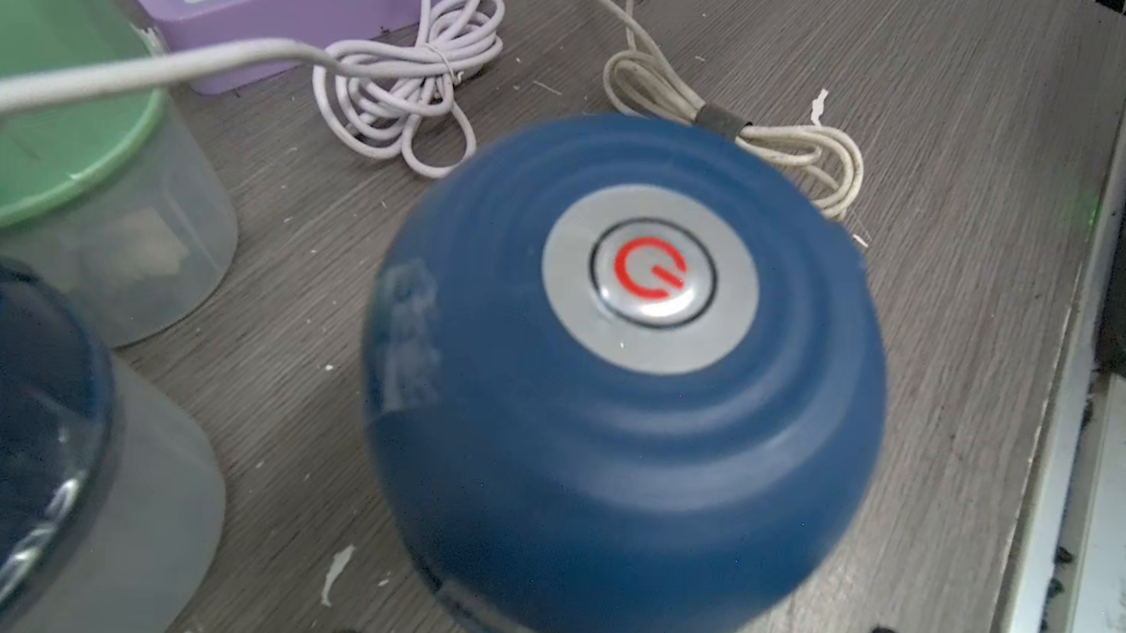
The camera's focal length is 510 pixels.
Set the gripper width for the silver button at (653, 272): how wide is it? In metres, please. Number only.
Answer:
0.018
